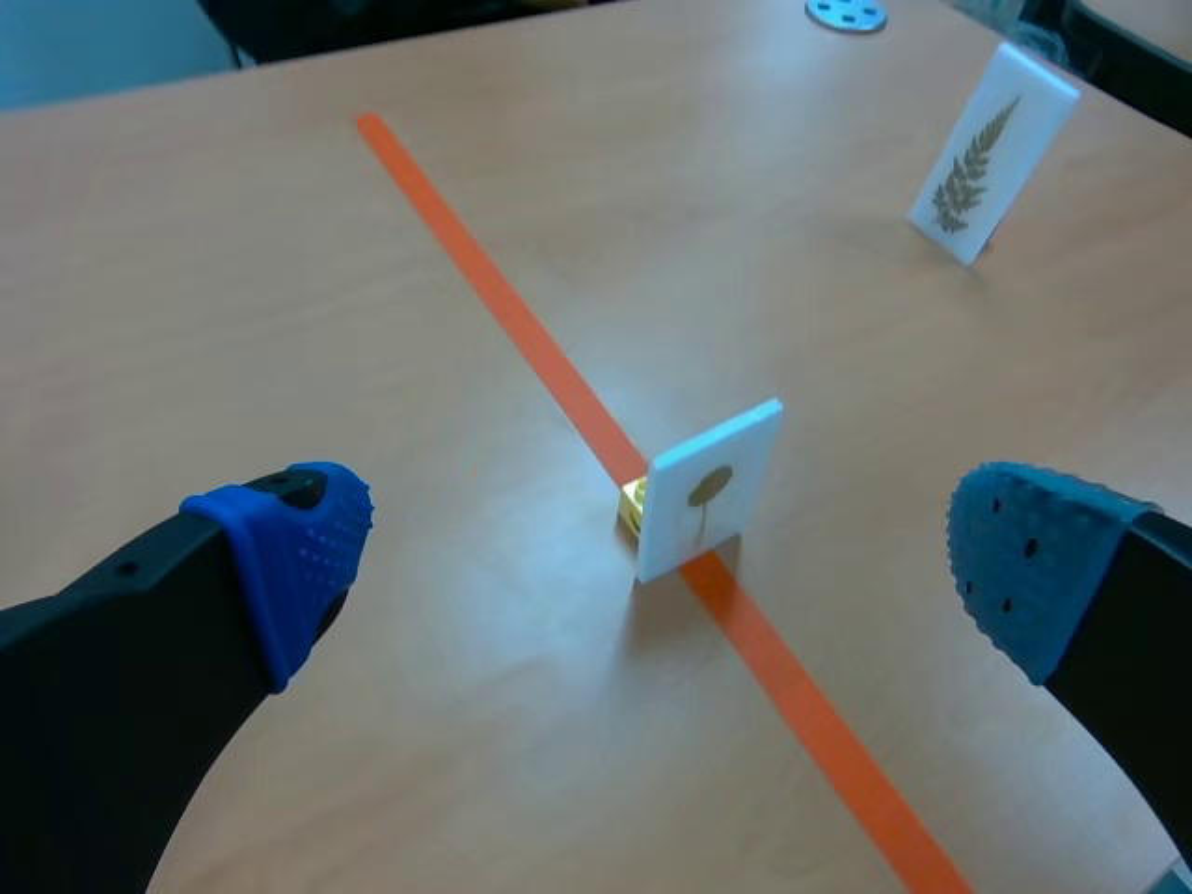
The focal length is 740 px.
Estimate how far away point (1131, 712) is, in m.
0.081
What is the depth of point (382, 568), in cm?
31.1
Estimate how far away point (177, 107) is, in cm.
49.4
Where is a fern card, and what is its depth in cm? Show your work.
Location: (1019, 107)
Opposite edges: (953, 131), (1026, 179)
Span in the image = √((1026 - 953)² + (179 - 131)²) = 87 px
Actual span ≈ 5.2 cm
Distance from the camera = focal length · actual span / span in the image = 740 · 5.2 / 87 = 44.2 cm
